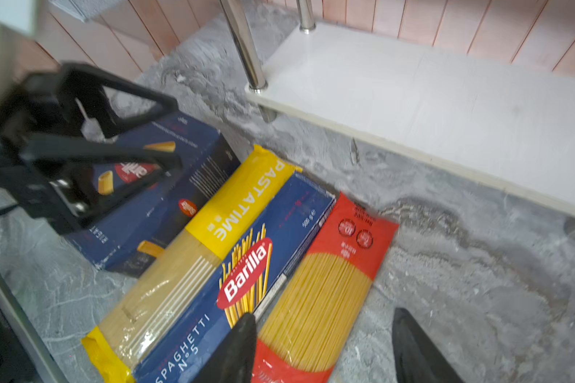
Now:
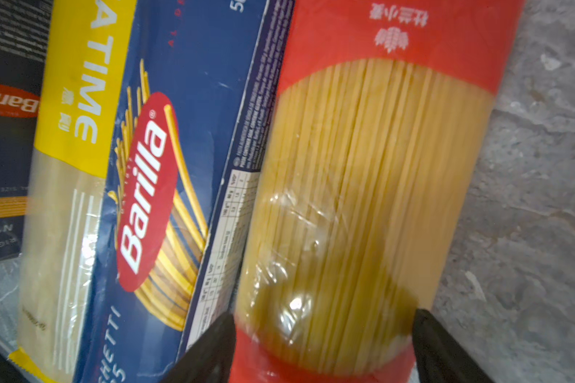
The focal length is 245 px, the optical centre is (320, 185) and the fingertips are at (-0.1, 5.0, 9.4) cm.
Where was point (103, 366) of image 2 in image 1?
[183, 345]
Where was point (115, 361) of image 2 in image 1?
[194, 343]
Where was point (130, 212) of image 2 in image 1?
[237, 275]
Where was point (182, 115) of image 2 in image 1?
[274, 249]
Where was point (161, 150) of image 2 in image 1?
[262, 257]
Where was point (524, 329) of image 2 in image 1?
[371, 376]
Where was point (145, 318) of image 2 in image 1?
[224, 323]
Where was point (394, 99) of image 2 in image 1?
[342, 271]
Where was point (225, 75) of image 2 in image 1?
[292, 242]
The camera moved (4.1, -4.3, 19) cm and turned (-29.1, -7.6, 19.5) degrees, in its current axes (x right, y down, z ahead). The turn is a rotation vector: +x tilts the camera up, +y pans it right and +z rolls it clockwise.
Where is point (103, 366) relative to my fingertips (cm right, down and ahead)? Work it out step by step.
In image 1: (183, 345)
Lens distortion: small
Without the rotation = (183, 345) rotated by (29.1, 7.6, -19.5) degrees = (271, 223)
Parallax in x = 271 - 103 = 168 px
Pixels from centre = 271 - 320 = -49 px
Depth = (focal length · move right - pixels from centre · move ahead) / parallax = (245 · 4.1 - (-49) · 19) / 168 = (1004.5 - (-931)) / 168 = 1935.5 / 168 = 11.5 cm
Right of the camera ≈ -10.2 cm
Down from the camera ≈ 8.0 cm
Offset = (right, down, depth) - fingertips = (-10.2, 8.0, 11.5) - (-0.1, 5.0, 9.4) = (-10.1, 3.0, 2.1) cm
Would closing now pinch that exact spot? no
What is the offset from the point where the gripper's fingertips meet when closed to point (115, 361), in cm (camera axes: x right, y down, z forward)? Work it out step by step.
In image 1: (194, 343)
Lens distortion: small
Without the rotation = (194, 343) rotated by (29.1, 7.6, -19.5) degrees = (279, 219)
Parallax in x = 279 - 115 = 164 px
Pixels from centre = 279 - 320 = -41 px
Depth = (focal length · move right - pixels from centre · move ahead) / parallax = (245 · 4.1 - (-41) · 19) / 164 = (1004.5 - (-779)) / 164 = 1783.5 / 164 = 10.9 cm
Right of the camera ≈ -9.2 cm
Down from the camera ≈ 7.4 cm
Offset = (right, down, depth) - fingertips = (-9.2, 7.4, 10.9) - (-0.1, 5.0, 9.4) = (-9.1, 2.4, 1.5) cm
Would closing now pinch that exact spot? no
